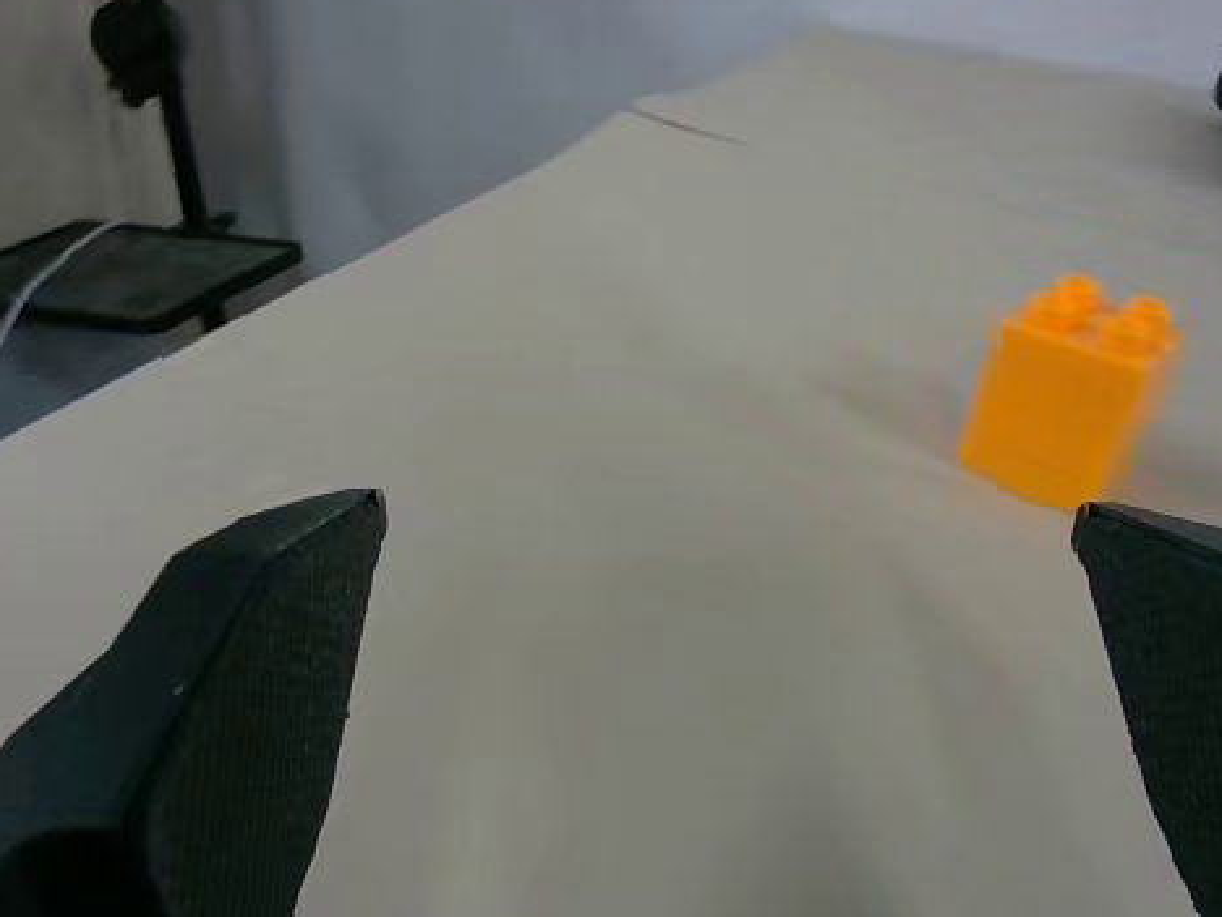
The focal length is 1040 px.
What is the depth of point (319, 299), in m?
0.278
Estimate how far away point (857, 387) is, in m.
0.252
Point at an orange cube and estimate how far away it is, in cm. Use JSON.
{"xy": [1077, 367], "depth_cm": 20.5}
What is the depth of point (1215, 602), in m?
0.079
